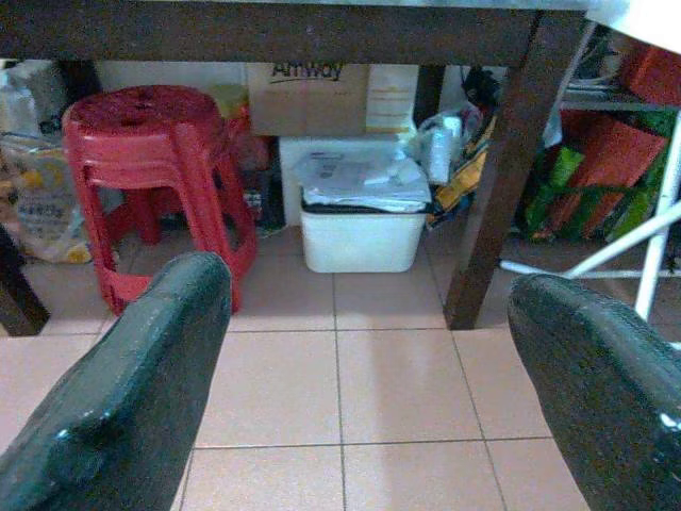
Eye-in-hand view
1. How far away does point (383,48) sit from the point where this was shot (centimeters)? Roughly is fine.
61 cm.
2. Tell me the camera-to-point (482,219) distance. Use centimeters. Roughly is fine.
82 cm.
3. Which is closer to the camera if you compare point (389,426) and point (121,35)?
Point (121,35).
